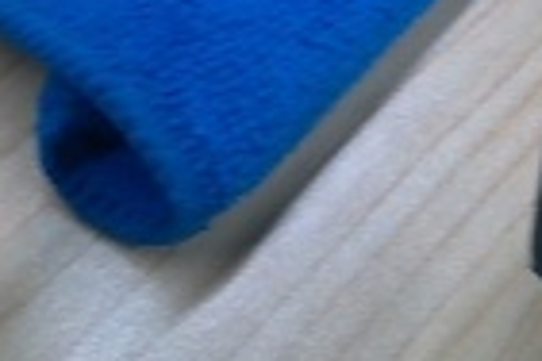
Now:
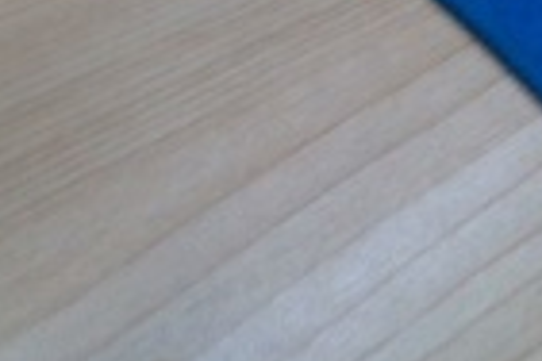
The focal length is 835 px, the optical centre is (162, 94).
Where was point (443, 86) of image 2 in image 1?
out of view
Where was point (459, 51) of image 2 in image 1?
out of view
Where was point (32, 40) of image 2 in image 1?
out of view
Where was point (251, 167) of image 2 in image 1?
out of view
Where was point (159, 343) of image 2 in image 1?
out of view
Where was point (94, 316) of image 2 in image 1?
out of view
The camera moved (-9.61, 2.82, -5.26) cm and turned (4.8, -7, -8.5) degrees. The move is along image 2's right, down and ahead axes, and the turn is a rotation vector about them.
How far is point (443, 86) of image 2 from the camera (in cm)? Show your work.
Same point in image 1: out of view, so can't triangulate
Estimated depth ≈ 17.6 cm
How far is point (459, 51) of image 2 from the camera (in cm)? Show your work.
Same point in image 1: out of view, so can't triangulate
Estimated depth ≈ 18.1 cm
